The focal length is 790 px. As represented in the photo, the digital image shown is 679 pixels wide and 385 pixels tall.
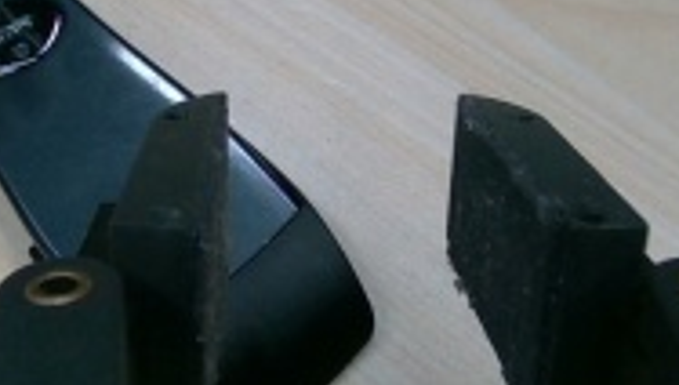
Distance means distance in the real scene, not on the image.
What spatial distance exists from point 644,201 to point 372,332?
0.069m

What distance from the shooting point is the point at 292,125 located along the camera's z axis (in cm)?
18.8

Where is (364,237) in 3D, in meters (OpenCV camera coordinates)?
(0.005, 0.009, 0.175)

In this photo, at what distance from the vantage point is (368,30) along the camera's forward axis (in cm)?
20.3

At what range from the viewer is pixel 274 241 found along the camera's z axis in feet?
0.506

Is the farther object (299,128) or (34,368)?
(299,128)

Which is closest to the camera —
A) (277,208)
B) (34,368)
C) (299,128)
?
(34,368)

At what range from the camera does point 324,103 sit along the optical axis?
0.191 m

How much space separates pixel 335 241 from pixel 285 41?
0.218 feet

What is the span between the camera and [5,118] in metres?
0.168

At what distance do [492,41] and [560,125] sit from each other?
0.029 meters

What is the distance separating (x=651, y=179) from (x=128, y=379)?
5.91 inches

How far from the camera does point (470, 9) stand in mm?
207

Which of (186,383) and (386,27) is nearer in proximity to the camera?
(186,383)

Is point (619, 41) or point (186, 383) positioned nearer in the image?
point (186, 383)

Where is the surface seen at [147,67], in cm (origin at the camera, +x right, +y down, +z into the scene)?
(-4.4, -2.9, 17.6)

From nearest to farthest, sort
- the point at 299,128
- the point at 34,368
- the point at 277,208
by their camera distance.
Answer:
the point at 34,368 < the point at 277,208 < the point at 299,128

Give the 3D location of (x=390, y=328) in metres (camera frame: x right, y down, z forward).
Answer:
(0.010, 0.027, 0.165)

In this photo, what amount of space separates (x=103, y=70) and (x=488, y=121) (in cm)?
11.0

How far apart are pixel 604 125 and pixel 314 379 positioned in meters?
0.092

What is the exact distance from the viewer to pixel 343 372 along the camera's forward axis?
0.160 meters

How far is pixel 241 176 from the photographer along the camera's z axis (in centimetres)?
16.1

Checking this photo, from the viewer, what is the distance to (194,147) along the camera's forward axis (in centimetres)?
8.7
